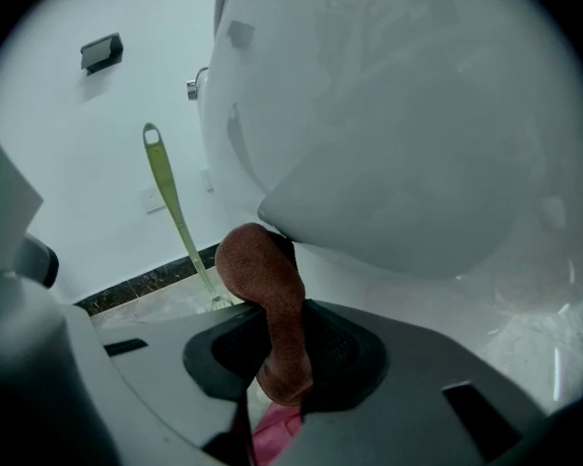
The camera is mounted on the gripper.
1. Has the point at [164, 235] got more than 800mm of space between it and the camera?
no
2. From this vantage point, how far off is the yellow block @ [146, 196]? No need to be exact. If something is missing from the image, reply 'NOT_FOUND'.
NOT_FOUND
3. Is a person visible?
no
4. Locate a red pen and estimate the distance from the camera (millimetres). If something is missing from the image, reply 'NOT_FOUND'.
NOT_FOUND
